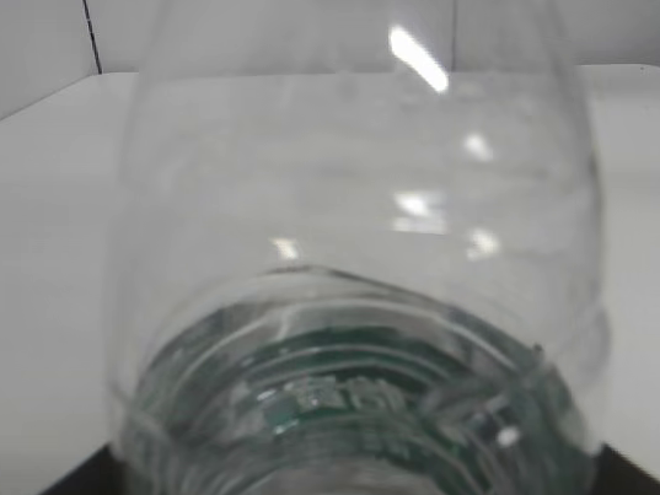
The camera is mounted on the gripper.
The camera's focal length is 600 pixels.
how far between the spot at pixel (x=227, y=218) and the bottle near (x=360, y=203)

Around 75 mm

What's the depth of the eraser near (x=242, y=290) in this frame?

Eraser not visible

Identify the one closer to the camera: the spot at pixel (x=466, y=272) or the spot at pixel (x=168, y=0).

The spot at pixel (x=466, y=272)

